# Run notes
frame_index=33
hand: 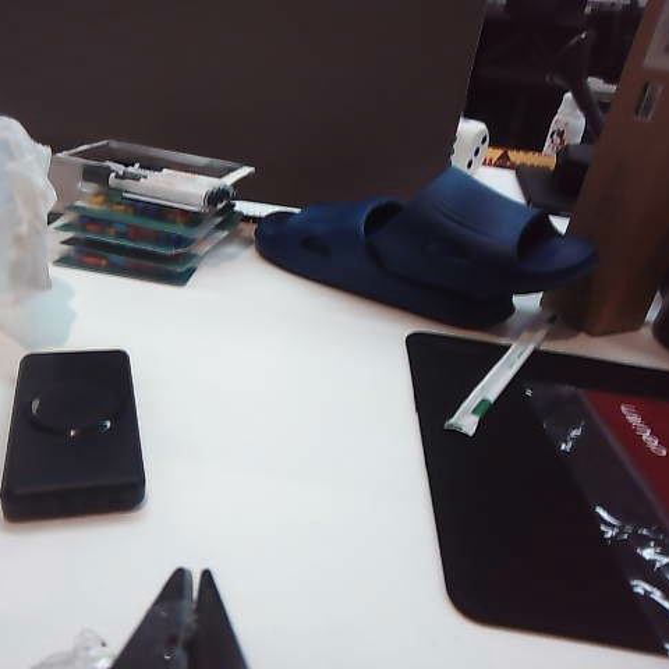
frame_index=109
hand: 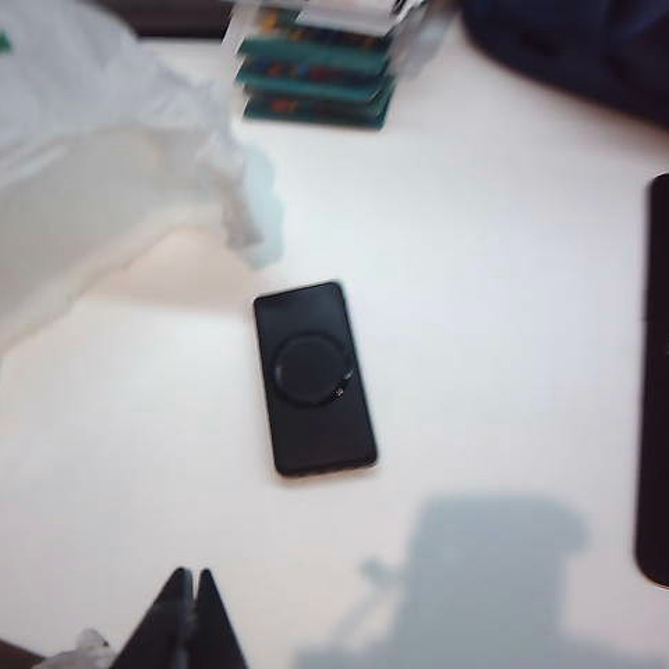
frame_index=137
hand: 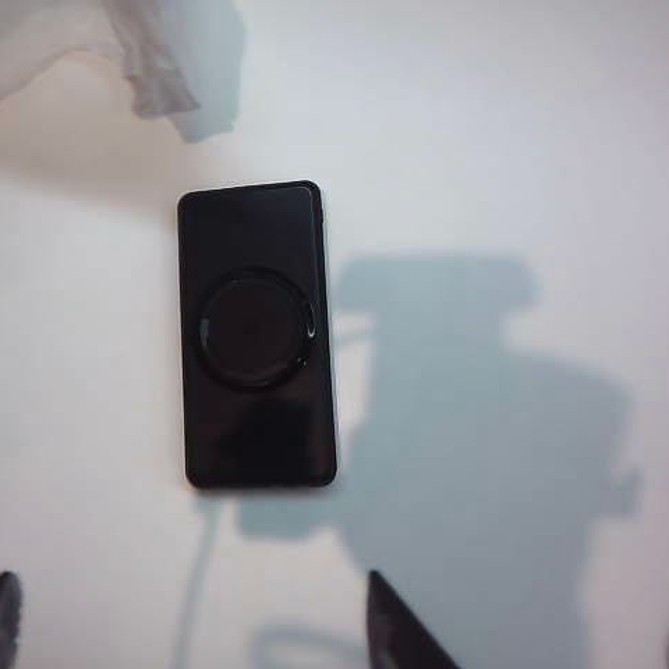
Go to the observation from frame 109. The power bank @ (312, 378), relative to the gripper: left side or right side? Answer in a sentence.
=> To bring the tool in line with the power bank @ (312, 378), nudge it right.
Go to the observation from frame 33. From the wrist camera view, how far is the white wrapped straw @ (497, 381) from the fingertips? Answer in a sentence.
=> The white wrapped straw @ (497, 381) sits 0.410 meters from the gripper's fingertips.
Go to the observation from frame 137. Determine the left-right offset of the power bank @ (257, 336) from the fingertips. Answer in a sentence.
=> The TCP must translate sideways to align with the power bank @ (257, 336), by 0.008 meters right.
